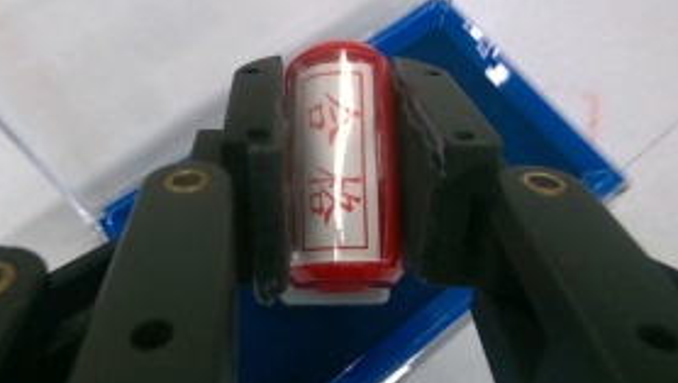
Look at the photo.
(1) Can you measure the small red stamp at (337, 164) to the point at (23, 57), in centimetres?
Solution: The 3D distance between the small red stamp at (337, 164) and the point at (23, 57) comes to 14.3 centimetres.
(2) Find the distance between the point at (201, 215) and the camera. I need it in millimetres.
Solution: Measured from the camera, the point at (201, 215) is 71 millimetres away.
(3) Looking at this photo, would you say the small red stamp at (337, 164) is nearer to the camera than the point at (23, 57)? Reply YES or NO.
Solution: YES.
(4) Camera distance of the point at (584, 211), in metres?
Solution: Along the camera's viewing axis, the point at (584, 211) is 0.076 metres out.
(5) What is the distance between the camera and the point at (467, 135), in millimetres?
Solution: In camera coordinates, the point at (467, 135) has a depth of 87 millimetres.
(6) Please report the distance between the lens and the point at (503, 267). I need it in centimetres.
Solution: Relative to the camera, the point at (503, 267) sits at a depth of 8.2 centimetres.
